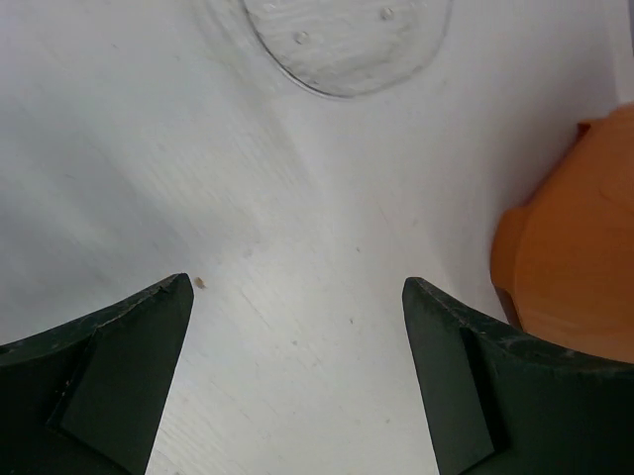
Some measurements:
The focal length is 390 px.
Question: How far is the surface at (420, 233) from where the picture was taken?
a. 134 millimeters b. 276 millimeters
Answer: b

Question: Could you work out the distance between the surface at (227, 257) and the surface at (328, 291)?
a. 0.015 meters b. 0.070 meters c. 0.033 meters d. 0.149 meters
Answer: b

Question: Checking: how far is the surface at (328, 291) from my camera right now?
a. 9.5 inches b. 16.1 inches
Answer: a

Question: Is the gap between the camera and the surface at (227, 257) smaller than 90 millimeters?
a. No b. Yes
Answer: a

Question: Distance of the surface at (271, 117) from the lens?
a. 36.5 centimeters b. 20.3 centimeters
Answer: b

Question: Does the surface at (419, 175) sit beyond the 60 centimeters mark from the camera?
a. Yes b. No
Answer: b

